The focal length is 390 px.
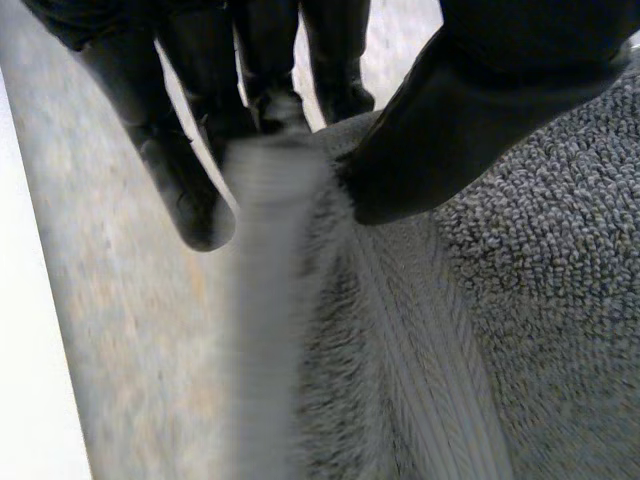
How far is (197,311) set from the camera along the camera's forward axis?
25.44 inches

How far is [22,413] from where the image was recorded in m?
0.542

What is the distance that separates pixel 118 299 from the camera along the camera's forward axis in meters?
0.645

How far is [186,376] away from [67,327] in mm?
212

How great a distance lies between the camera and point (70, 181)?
716 mm

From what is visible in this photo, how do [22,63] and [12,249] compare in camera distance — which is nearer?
[12,249]

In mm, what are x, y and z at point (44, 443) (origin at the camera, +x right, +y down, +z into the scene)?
(-386, 279, 543)

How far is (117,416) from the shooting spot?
23.04 inches

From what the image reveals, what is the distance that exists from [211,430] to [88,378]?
0.208 metres

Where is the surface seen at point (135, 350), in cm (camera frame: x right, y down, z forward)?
(-29.4, 17.0, 61.9)

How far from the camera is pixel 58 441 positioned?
0.555 m

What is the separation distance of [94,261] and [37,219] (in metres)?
0.137

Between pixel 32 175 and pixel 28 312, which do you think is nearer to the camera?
pixel 28 312

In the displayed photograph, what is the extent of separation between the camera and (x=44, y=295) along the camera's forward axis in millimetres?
641

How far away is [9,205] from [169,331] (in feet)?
1.220

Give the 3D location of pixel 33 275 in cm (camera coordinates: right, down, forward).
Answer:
(-47.8, 5.4, 64.6)

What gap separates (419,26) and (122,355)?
83.3 centimetres

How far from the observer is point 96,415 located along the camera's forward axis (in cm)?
58.4

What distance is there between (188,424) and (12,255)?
1.319 feet

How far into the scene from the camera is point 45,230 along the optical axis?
0.680m
